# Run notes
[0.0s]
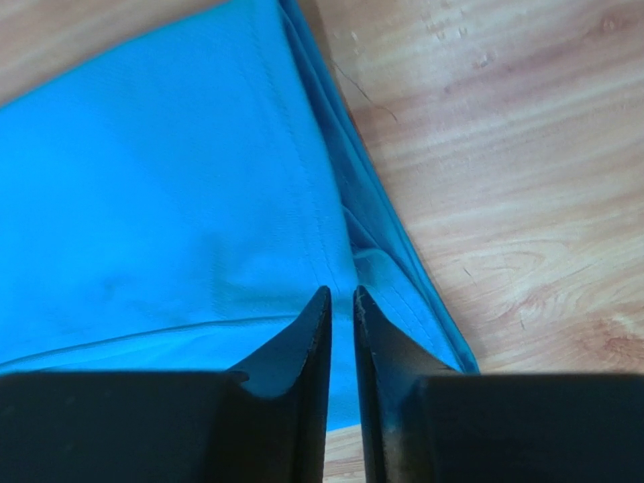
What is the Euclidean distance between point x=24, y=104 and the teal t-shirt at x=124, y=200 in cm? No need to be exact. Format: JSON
{"result_cm": 5}
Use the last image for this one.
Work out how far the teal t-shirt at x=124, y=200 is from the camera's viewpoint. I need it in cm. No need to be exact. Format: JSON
{"result_cm": 18}
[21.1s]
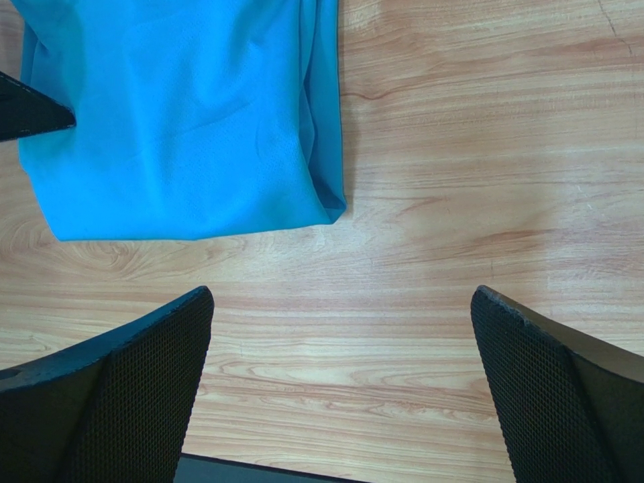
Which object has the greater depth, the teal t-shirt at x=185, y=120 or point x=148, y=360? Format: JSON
{"result": "teal t-shirt at x=185, y=120"}
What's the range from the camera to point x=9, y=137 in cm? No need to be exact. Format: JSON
{"result_cm": 28}
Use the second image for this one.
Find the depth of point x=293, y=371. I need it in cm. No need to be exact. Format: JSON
{"result_cm": 30}
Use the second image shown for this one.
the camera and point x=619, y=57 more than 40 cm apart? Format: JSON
{"result": false}
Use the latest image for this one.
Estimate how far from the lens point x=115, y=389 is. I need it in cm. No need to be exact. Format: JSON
{"result_cm": 9}
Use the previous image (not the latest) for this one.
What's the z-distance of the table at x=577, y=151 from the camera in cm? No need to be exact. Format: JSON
{"result_cm": 16}
